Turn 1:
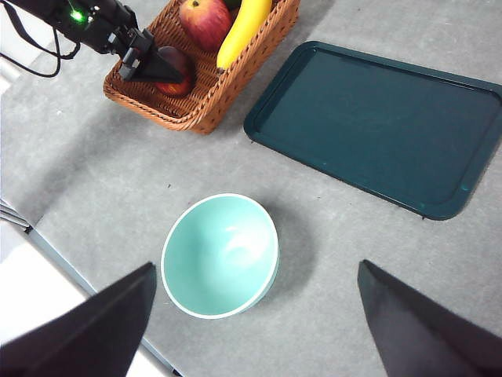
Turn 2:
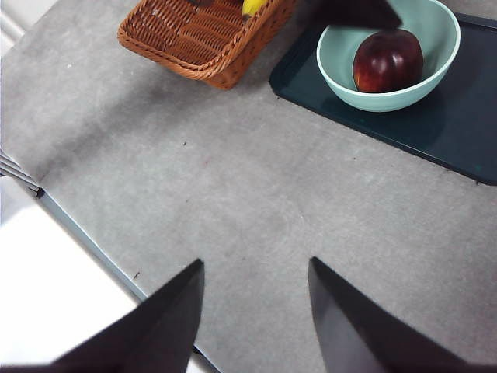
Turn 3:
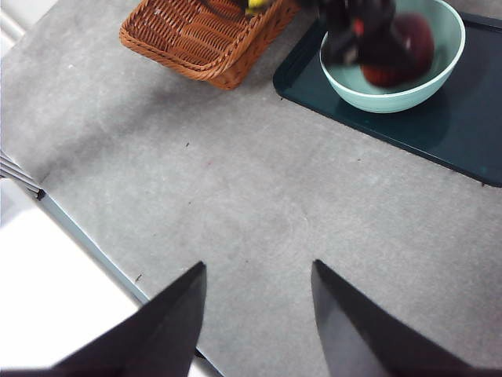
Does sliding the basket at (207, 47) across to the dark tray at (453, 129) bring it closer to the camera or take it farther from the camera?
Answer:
closer
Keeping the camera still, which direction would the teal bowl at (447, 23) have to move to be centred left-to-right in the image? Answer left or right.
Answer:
left
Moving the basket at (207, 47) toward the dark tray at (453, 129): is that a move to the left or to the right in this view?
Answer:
right
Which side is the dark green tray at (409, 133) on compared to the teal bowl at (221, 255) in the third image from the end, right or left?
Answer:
right
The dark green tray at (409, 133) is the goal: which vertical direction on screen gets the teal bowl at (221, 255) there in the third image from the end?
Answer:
up
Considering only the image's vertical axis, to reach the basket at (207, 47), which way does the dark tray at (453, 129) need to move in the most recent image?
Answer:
up
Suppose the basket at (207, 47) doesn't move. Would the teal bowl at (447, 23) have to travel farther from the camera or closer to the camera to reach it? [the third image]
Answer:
farther
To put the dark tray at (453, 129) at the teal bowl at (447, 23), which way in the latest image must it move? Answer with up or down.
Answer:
up
